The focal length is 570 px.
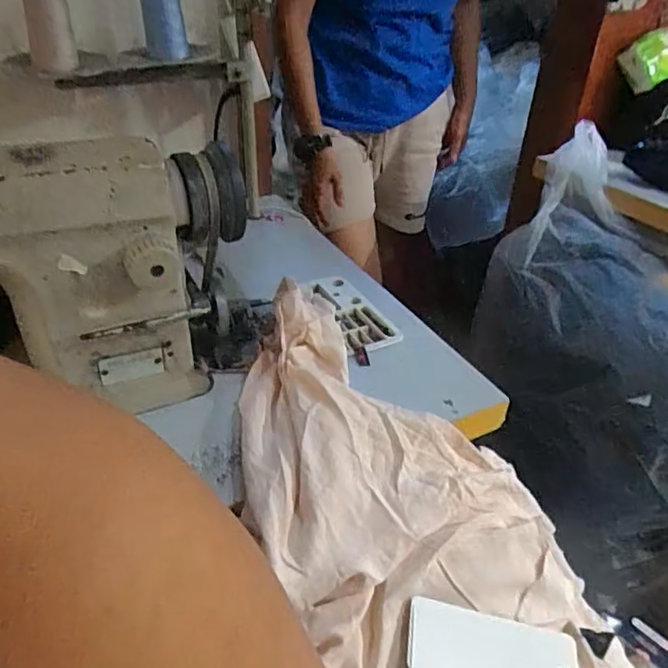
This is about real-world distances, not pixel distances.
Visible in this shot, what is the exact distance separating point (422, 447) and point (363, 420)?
2.19 inches

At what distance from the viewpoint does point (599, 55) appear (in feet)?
4.288

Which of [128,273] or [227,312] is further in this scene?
[227,312]

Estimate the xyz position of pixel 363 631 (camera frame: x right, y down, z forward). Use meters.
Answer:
(0.019, 0.198, 0.388)

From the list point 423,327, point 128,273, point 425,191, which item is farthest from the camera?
point 425,191

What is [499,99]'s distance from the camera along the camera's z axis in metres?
2.031

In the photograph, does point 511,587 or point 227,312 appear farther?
point 227,312

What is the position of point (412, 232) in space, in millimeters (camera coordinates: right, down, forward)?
(209, -276, 1521)

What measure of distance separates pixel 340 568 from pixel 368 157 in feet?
3.533

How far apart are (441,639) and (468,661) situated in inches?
0.85

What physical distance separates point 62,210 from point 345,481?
0.300m

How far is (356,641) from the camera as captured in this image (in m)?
0.378

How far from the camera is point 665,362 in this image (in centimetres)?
86.4

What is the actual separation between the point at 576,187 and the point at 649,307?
0.370 m

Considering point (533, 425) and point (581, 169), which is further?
point (581, 169)

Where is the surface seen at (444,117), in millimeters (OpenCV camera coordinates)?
(266, -524, 1352)

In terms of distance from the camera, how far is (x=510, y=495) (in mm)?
509

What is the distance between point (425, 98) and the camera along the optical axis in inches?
50.34

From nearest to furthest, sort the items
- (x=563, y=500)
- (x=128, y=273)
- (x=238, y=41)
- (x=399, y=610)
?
(x=399, y=610) < (x=128, y=273) < (x=238, y=41) < (x=563, y=500)

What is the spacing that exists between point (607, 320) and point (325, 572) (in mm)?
712

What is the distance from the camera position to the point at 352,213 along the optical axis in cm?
126.3

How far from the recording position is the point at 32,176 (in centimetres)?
40.7

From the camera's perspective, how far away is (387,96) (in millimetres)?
1199
